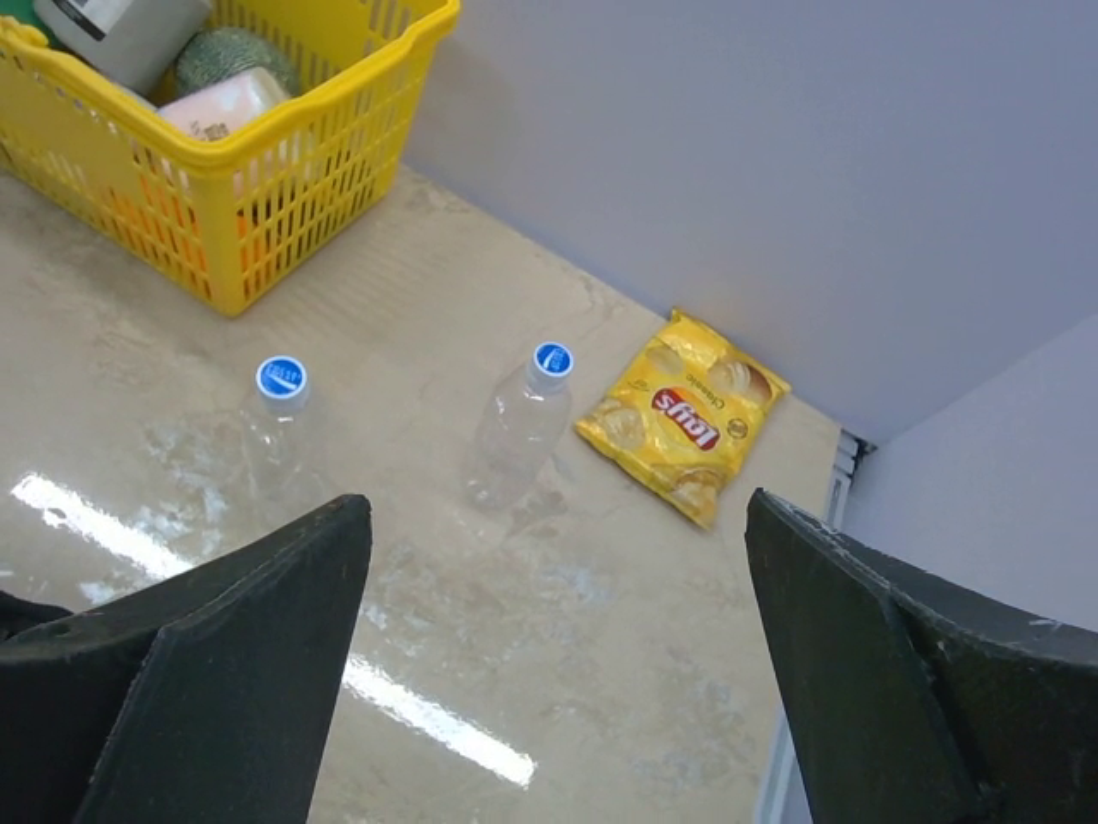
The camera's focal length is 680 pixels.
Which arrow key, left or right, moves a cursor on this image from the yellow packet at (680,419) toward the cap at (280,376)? Left
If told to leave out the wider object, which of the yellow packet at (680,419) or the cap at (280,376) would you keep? The cap
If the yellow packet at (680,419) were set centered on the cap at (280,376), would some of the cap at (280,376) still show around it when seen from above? No
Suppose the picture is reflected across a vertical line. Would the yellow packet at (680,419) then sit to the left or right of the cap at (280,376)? Left
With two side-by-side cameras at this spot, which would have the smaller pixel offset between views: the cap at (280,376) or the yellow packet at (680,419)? The yellow packet
